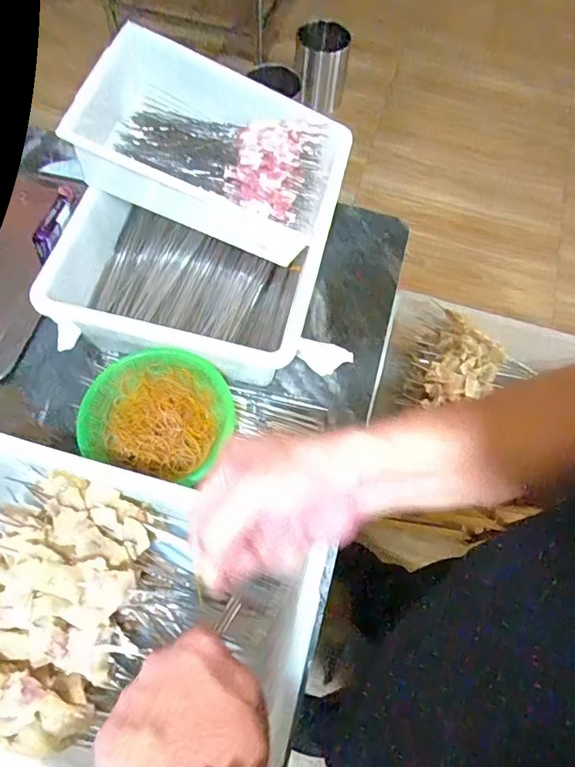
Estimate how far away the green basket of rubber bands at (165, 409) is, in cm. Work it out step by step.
Endpoints: (76, 417), (236, 417)
Actual span ≈ 21.4 cm
Apparent span = 236 - 76 = 160 px
Focal length ≈ 490 px
Distance from the camera = focal length × actual span / apparent span = 490 × 21.4 / 160 = 65.5 cm
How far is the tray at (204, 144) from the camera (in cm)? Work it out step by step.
Endpoints: (84, 81), (337, 201)
Actual span ≈ 39.1 cm
Apparent span = √((337 - 84)² + (201 - 81)²) = 280 px
Distance from the camera = focal length × actual span / apparent span = 490 × 39.1 / 280 = 68.4 cm
